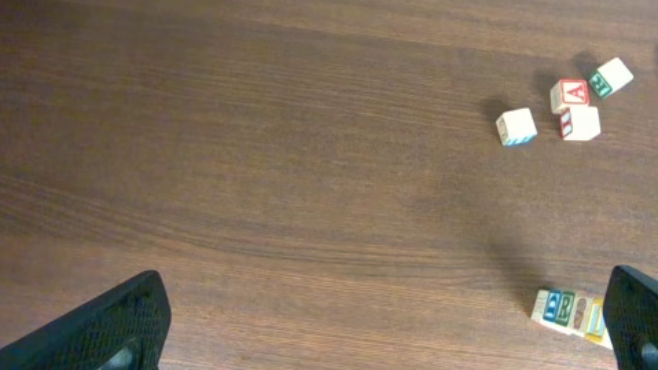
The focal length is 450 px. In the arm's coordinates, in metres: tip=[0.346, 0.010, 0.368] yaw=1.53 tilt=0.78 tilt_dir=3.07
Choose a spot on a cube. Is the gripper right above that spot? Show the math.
Cube: at (515, 123)
Spot straight below the gripper: (374, 288)
Offset right in the picture ≈ 0.148 m
Offset up in the picture ≈ 0.171 m
Picture right, in the arm's axes = (cos(yaw), sin(yaw)) = (cos(1.53), sin(1.53)) = (0.041, 0.999)
Picture up, in the arm's axes = (-sin(yaw), cos(yaw)) = (-0.999, 0.041)
Move = offset right × picture right + offset up × picture up = 0.148 × (0.041, 0.999) + 0.171 × (-0.999, 0.041) = (-0.165, 0.155) m
New position = tip + move = (0.346, 0.010) + (-0.165, 0.155) = (0.181, 0.165) m
Distance to move = √((-0.165)² + 0.155²) = 0.226 m
Lined up (within 0.02 m)? 0.226 ≥ 0.02, so no
